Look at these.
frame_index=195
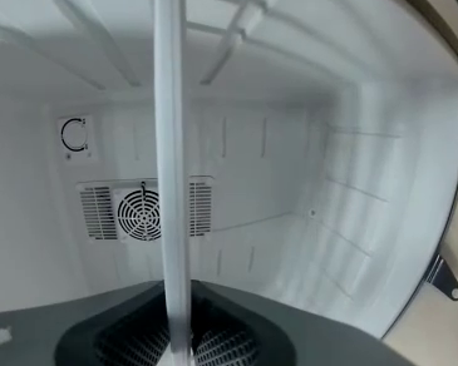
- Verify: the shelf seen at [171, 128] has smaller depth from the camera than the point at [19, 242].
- Yes
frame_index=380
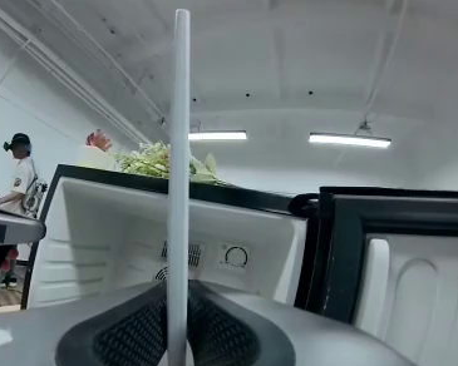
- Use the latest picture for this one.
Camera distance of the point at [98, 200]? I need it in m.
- Somewhere near 0.281 m.
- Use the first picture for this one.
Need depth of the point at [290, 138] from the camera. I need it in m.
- It's about 0.295 m away.
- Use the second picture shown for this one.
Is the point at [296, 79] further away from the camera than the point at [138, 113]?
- No
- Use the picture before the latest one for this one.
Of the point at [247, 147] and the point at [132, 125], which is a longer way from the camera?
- It would be the point at [247, 147].
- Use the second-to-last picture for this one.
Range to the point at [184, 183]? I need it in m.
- I'd estimate 0.072 m.
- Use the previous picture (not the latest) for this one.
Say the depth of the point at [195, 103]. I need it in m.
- Estimated at 0.239 m.
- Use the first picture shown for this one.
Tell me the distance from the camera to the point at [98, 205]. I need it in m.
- Its depth is about 0.237 m.
